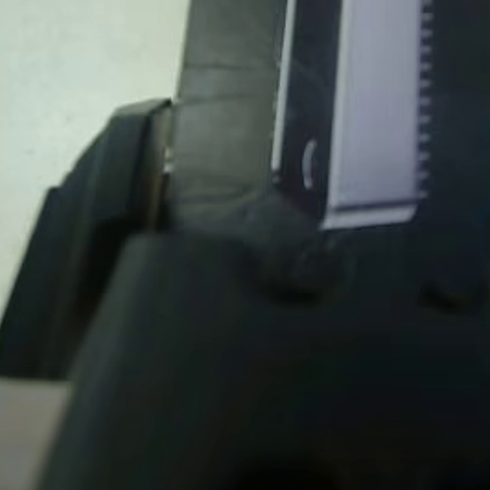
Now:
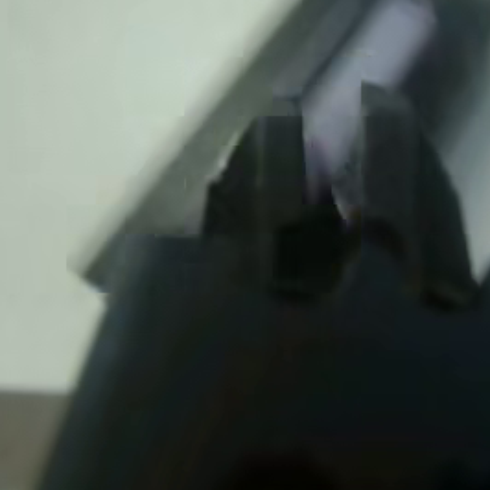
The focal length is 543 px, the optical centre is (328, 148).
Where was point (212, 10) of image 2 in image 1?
out of view
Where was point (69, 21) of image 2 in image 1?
out of view
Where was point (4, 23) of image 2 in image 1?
out of view
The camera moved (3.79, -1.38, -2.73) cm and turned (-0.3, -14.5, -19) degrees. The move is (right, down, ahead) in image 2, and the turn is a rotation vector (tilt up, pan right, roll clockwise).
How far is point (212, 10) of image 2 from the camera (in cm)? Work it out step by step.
In image 1: out of view, so can't triangulate
Depth ≈ 18.9 cm
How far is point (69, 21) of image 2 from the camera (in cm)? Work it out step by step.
In image 1: out of view, so can't triangulate
Depth ≈ 19.7 cm
